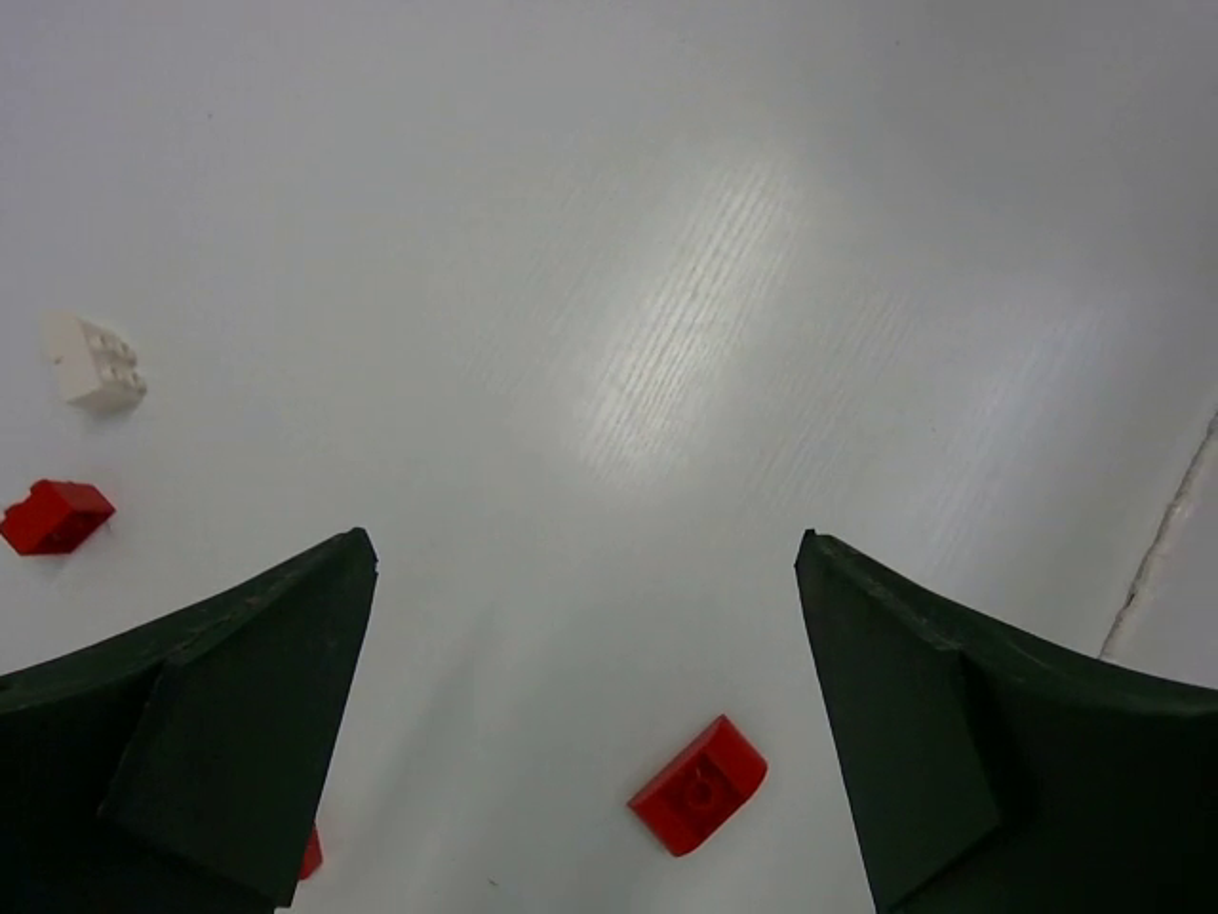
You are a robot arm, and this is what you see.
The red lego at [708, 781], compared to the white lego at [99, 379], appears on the right side in the image.
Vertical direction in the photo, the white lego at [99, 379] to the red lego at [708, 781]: down.
